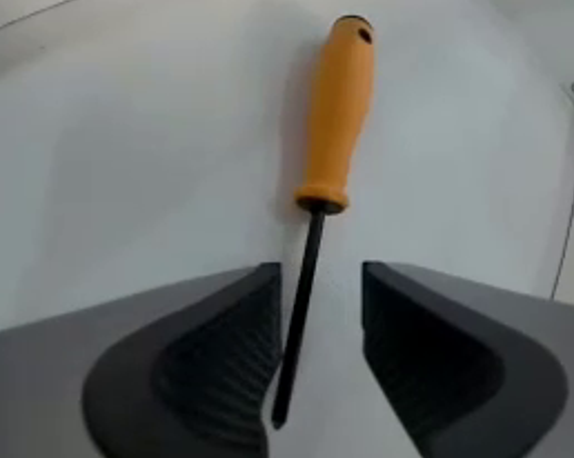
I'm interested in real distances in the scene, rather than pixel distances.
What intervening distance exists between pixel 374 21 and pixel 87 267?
205 mm

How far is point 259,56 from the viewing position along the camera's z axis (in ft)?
0.494

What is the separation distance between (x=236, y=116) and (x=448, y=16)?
7.81 inches

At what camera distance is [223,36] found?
14.6 centimetres

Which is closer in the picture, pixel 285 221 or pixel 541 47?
pixel 285 221

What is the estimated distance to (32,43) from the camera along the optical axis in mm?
115

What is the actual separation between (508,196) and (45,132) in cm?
24.5

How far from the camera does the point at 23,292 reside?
0.353 ft

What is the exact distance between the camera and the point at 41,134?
0.375 ft

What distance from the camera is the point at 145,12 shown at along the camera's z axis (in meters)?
0.134

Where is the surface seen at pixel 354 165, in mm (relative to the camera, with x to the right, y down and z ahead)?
(33, -29, 158)

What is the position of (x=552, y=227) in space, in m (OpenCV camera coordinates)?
(0.178, 0.011, 0.197)

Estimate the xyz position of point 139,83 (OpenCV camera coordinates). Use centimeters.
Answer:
(-6.6, -5.9, 13.0)

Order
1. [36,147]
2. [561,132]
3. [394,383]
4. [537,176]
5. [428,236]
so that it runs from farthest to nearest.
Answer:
[561,132]
[537,176]
[428,236]
[36,147]
[394,383]

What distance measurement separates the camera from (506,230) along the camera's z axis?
0.595 ft

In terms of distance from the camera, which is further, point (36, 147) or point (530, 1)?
point (530, 1)

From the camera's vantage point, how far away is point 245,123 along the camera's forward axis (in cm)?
14.3

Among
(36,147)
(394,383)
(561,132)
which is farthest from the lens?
(561,132)

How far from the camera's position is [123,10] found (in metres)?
0.131

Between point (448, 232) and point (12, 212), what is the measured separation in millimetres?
192

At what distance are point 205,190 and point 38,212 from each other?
6.3 centimetres

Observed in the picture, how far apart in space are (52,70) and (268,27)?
10.8cm

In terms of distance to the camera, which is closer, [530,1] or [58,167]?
[58,167]
